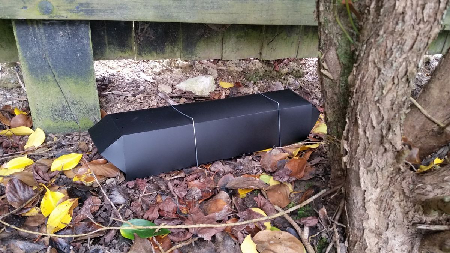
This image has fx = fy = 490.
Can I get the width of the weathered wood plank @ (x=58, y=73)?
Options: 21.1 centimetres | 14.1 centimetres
14.1 centimetres

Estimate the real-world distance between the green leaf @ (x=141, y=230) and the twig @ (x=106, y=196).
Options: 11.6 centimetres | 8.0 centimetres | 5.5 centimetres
11.6 centimetres

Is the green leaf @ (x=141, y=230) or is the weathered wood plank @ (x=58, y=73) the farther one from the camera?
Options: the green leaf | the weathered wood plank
the weathered wood plank

